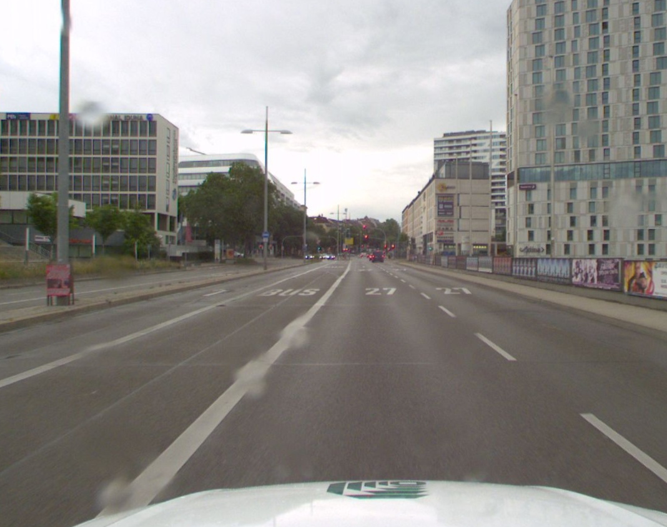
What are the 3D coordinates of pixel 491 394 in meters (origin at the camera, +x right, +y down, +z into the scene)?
(1.73, 1.40, 6.49)

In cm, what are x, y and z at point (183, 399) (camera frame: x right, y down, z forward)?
(-156, 142, 656)

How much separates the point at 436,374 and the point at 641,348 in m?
3.93

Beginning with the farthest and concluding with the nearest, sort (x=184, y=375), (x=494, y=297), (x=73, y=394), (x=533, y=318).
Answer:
(x=494, y=297), (x=533, y=318), (x=184, y=375), (x=73, y=394)

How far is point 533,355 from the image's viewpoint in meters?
8.69

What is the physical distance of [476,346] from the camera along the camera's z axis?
379 inches

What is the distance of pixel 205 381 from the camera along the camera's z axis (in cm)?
748

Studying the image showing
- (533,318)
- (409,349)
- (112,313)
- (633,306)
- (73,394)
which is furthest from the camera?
(112,313)

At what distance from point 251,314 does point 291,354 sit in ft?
21.0

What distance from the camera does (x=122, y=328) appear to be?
1322 cm

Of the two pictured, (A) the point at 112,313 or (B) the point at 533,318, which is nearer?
(B) the point at 533,318

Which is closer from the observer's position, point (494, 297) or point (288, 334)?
point (288, 334)

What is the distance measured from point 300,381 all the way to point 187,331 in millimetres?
5852

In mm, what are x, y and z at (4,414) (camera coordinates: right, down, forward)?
(-3125, 1420, 6040)

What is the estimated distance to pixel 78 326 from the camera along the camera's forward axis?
13540 millimetres

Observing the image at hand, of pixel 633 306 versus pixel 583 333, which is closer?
pixel 583 333

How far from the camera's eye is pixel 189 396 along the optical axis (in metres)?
6.69

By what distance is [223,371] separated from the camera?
26.2 ft

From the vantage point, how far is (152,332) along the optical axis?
41.0ft

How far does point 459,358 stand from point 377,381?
6.08 ft

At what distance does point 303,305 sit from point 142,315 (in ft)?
14.8

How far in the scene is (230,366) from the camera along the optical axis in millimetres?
8432

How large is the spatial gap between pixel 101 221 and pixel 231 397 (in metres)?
50.6
